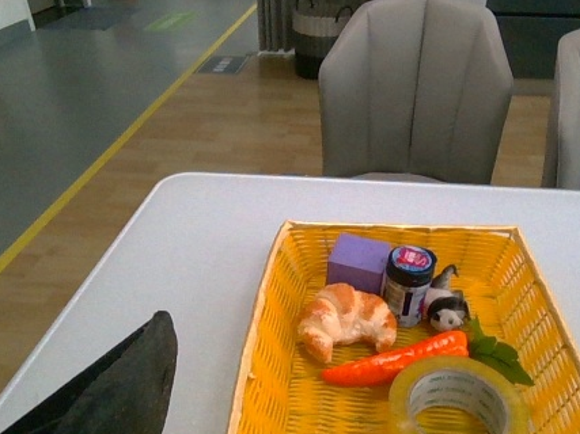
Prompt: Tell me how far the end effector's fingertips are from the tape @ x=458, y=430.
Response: 413 millimeters.

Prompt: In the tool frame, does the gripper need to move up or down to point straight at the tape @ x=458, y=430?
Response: Down.

